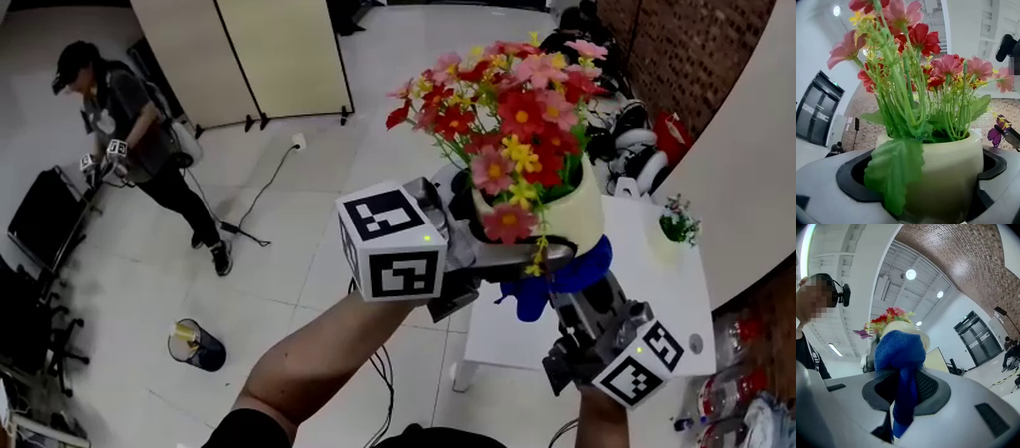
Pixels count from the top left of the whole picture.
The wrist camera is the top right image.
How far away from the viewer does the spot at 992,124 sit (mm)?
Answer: 931 millimeters
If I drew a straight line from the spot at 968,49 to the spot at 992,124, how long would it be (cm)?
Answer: 157 centimeters
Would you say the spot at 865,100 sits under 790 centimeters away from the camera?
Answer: yes
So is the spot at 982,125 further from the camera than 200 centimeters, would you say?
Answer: no
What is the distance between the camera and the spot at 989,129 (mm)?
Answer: 936 millimeters
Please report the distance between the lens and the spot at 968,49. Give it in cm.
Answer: 62 centimeters
